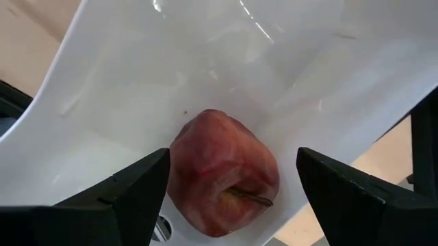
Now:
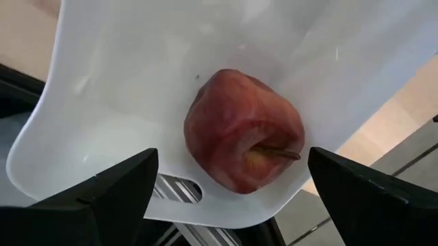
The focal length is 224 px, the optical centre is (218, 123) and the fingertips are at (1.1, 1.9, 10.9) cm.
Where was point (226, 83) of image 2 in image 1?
[210, 123]
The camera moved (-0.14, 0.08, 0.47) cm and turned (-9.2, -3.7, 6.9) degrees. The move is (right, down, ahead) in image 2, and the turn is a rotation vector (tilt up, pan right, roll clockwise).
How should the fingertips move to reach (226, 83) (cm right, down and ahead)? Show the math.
Match in image 1: (210, 123)
Lens distortion: small
With the camera's turn undone = (210, 123) rotated by (9.2, 3.7, -6.9) degrees = (222, 87)
Shift in x = 222 - 226 = -4 px, too small to triangulate
Estimated depth ≈ 11.9 cm
Right of the camera = (x - centre x) × depth / focal length = (226 - 218) × 11.9 / 224 = 0.4 cm
Down from the camera = (y - centre y) × depth / focal length = (83 - 123) × 11.9 / 224 = -2.1 cm
Offset = (right, down, depth) - fingertips = (0.4, -2.1, 11.9) - (1.1, 1.9, 10.9) = (-0.7, -4.0, 1.0) cm
Between the fingers? no
